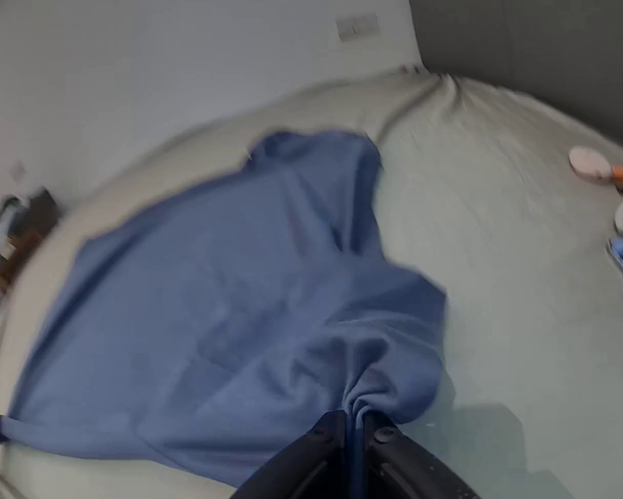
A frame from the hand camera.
**Question:** Is the surface at (136, 372) nearer to the point the photo was taken from than the surface at (178, 311)? Write 1 for yes and 0 for no.
**Answer:** 1

**Question:** Would the surface at (457, 420) be more than 50 mm from the camera in this shot? Write 1 for yes and 0 for no.
**Answer:** 1

**Question:** Tell me the distance from the camera to the surface at (309, 107). A rough figure will do.
**Answer:** 883 mm

**Question:** Depth ordering question: the surface at (376, 214) in front of the surface at (562, 412) relative to the camera? Write 1 for yes and 0 for no.
**Answer:** 0

**Question:** Is the camera more than 390 mm away from the surface at (281, 252)? Write 1 for yes and 0 for no.
**Answer:** 0

